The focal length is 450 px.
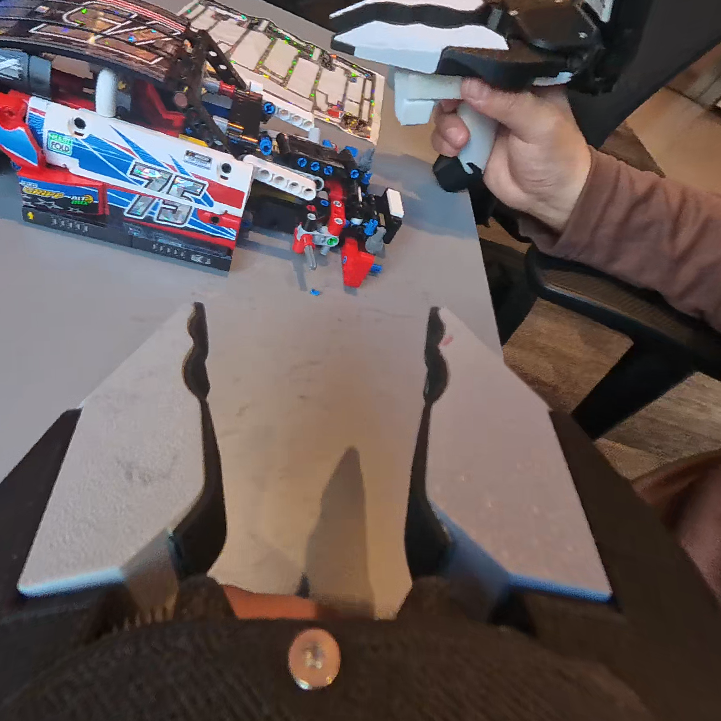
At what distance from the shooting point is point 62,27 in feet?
0.572

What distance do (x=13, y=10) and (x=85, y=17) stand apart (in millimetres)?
29

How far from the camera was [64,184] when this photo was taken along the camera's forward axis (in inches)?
7.26

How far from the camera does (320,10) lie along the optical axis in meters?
0.515

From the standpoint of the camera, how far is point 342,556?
0.170m

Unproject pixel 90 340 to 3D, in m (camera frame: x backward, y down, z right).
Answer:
(-0.175, -0.009, -0.113)

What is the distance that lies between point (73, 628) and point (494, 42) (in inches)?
12.87

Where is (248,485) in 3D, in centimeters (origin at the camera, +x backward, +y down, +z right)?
(-17.0, 4.8, -4.4)

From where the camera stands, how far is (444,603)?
2.38 inches

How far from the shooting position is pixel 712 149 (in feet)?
15.488

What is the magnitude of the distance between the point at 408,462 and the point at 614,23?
28.5cm

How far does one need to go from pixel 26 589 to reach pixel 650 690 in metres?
0.078

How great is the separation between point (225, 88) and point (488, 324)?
0.684 feet

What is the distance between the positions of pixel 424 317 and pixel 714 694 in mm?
224

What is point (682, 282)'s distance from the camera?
0.360 meters

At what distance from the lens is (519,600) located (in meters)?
0.064

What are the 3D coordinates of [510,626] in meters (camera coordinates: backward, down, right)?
(-0.066, 0.037, 0.020)

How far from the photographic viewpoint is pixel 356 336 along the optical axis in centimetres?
23.9
